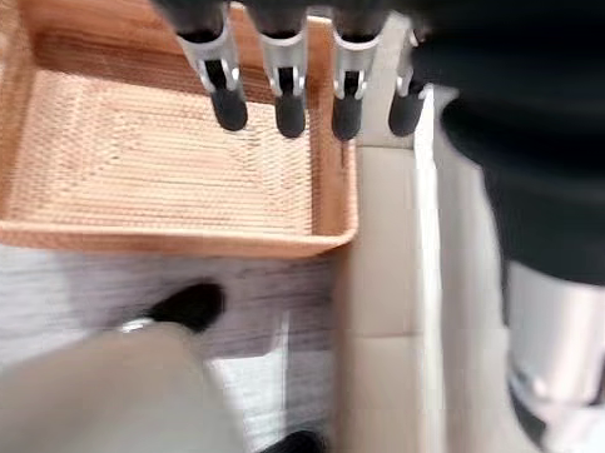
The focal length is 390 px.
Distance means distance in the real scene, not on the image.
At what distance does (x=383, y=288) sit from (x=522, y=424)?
303 millimetres

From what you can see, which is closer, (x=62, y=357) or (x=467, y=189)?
(x=62, y=357)

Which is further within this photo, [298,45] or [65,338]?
[65,338]

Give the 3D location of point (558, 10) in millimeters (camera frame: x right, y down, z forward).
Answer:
(34, -29, 52)

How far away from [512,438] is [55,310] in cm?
61.3

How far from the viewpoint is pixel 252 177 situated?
0.58 metres

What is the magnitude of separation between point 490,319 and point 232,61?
355 millimetres

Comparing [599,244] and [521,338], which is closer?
[599,244]

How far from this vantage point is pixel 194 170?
55.9cm

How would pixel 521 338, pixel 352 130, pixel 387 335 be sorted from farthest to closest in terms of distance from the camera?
pixel 387 335
pixel 352 130
pixel 521 338

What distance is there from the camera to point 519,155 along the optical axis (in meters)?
0.07

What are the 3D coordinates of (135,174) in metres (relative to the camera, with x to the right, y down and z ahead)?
(-0.217, -0.067, 0.539)

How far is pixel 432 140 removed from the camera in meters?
0.50

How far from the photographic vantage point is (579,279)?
0.09 metres

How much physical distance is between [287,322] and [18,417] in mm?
473

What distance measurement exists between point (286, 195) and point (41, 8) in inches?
14.50

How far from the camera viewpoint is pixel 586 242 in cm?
7.2

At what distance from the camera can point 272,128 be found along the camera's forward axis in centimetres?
60.3

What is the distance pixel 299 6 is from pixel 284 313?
59.8 centimetres

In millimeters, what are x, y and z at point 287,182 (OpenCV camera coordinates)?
(-21, -65, 586)

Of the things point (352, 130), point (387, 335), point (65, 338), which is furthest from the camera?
point (65, 338)

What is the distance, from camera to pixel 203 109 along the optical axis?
58.6 cm

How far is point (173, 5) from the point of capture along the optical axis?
8.6cm
